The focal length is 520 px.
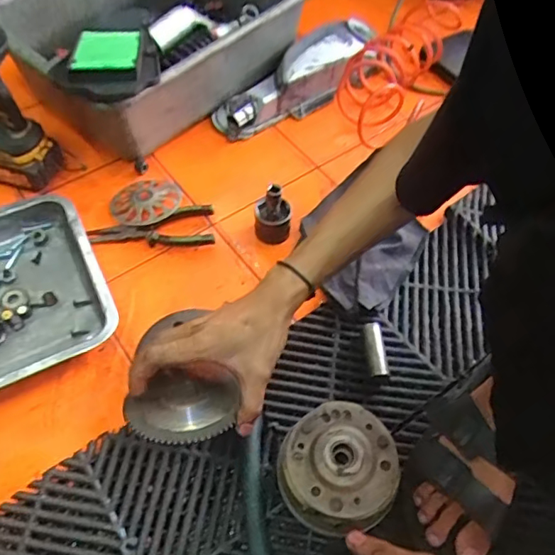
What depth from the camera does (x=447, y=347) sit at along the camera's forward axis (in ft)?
2.190

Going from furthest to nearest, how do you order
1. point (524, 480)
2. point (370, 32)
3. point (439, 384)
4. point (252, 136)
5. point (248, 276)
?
1. point (370, 32)
2. point (252, 136)
3. point (248, 276)
4. point (439, 384)
5. point (524, 480)

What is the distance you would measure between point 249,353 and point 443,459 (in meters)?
0.247

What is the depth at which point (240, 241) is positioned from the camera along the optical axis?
2.417 feet

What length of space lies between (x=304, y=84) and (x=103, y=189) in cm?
36.0

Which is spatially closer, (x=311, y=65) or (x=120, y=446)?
(x=120, y=446)

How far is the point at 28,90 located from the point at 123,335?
1.418 feet

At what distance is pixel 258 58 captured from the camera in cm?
84.1

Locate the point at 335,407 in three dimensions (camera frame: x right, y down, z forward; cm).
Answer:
(6.1, 13.7, 54.8)

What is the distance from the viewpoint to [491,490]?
1.739ft

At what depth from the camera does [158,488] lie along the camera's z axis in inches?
22.31

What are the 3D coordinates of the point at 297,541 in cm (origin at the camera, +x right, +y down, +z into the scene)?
(2.0, 27.5, 54.5)

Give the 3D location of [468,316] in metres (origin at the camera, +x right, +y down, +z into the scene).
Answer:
(0.252, 0.052, 0.690)

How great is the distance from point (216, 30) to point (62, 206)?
0.406 metres

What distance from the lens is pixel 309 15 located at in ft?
2.897

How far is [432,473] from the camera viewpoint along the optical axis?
0.545 m

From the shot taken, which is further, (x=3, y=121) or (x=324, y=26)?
(x=324, y=26)

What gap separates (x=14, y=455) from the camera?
57.3cm

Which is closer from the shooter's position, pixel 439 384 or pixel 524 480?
pixel 524 480

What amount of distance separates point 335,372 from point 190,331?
23.8 cm

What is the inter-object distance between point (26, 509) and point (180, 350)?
256 mm

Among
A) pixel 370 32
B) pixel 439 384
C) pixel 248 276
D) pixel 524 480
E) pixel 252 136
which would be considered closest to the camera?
pixel 524 480

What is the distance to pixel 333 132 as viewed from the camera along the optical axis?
2.966 feet
